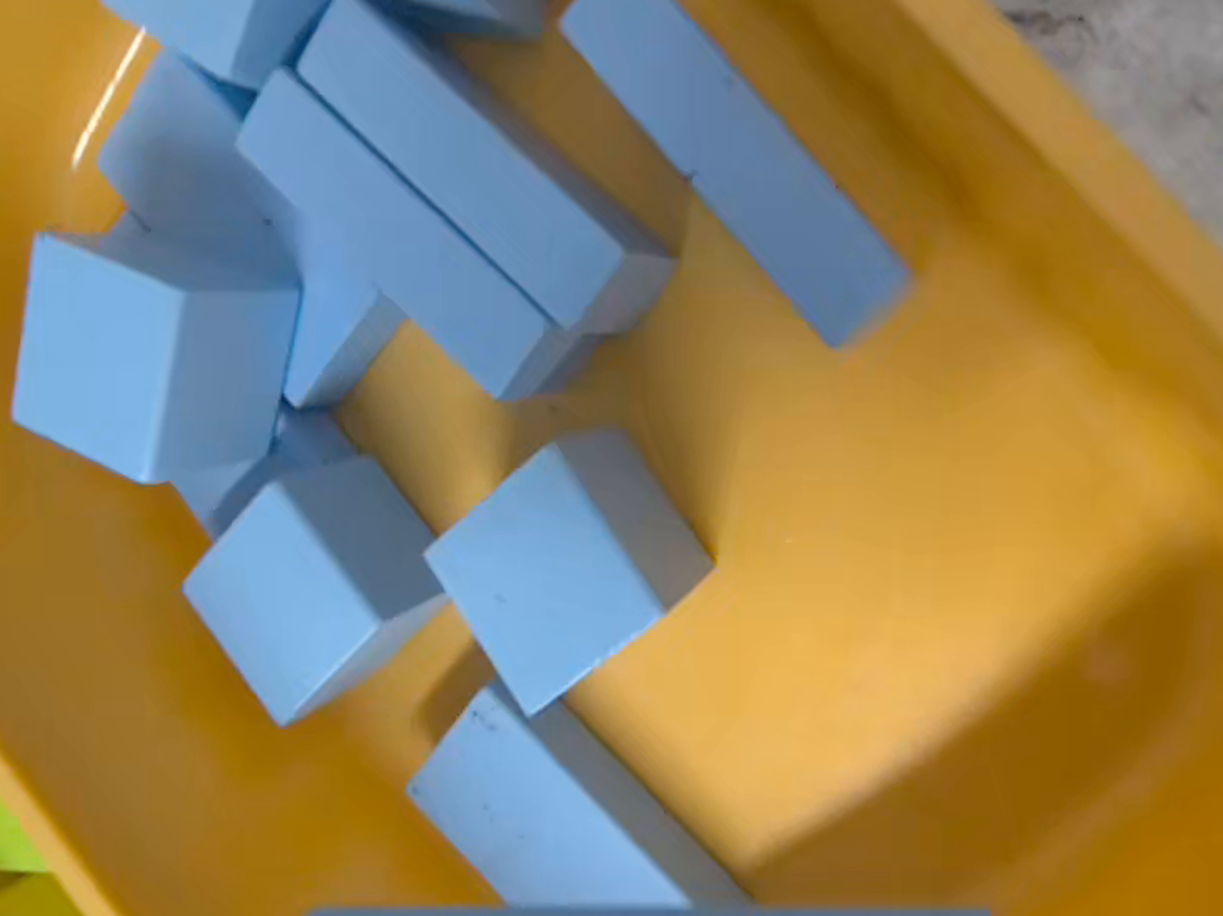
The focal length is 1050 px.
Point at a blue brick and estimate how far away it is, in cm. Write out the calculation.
Pixel: (480, 165)
Edges: (439, 209), (520, 121)
Apparent size = sqrt((520 - 439)^2 + (209 - 121)^2) = 120 px
Physical size ≈ 1.8 cm
Distance from the camera = focal length * physical size / apparent size = 1050 * 1.8 / 120 = 15.8 cm
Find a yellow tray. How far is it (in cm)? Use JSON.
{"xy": [1082, 664], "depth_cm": 16.7}
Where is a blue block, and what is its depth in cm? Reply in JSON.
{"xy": [624, 22], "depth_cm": 15.2}
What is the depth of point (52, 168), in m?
0.218
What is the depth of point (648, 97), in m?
0.154
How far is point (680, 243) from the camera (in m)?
0.180
